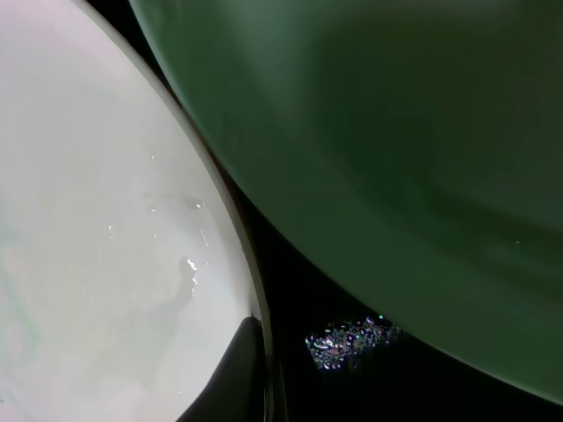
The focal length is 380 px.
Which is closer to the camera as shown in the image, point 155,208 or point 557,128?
point 557,128

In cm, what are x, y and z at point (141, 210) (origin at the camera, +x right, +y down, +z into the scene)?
(-3.5, 0.0, 9.2)

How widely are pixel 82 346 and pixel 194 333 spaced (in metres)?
0.042

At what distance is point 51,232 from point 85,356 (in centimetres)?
4.3

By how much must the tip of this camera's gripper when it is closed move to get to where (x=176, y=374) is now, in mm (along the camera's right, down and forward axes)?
(-26, 13, 15)

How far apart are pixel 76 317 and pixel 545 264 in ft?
0.392

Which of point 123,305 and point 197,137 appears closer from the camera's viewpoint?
point 197,137

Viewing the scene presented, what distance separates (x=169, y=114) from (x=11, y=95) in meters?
0.044

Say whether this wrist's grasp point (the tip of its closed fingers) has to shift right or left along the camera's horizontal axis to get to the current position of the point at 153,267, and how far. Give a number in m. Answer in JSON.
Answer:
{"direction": "left", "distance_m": 0.029}

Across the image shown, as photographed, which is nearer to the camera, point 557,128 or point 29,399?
point 557,128

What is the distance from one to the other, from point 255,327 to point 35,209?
0.068 m

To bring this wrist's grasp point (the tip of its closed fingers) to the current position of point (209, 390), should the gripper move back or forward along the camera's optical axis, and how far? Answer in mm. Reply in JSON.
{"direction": "back", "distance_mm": 34}

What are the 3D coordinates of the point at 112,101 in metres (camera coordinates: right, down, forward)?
(-0.038, -0.024, 0.083)

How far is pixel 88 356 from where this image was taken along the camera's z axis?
117mm

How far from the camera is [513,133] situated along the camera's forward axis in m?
0.067

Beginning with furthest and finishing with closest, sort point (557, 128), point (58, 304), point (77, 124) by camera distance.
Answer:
point (58, 304) → point (77, 124) → point (557, 128)

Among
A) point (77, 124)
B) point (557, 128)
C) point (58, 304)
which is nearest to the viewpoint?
point (557, 128)

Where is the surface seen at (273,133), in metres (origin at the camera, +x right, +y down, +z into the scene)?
(-0.002, -0.015, 0.071)

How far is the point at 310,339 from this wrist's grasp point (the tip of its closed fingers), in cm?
1.2

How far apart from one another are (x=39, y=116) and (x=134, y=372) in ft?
0.256

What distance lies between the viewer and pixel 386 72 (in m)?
0.067

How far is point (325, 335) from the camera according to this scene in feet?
0.309

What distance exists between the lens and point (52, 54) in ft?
0.270

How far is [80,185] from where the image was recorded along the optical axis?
0.094 m

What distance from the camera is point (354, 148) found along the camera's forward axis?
0.072m

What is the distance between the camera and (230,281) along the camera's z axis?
3.64 inches

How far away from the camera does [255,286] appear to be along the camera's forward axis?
9.0 centimetres
